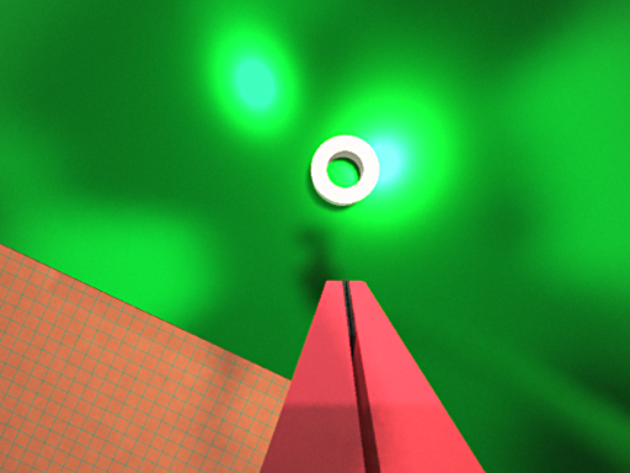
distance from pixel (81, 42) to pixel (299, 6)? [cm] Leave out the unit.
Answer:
20.0
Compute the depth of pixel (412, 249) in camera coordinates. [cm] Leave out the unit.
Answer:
24.6
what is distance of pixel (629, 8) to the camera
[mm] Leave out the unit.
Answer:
246
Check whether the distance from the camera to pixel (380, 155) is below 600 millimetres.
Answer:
Yep.
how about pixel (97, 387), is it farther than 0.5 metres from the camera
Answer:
Yep.
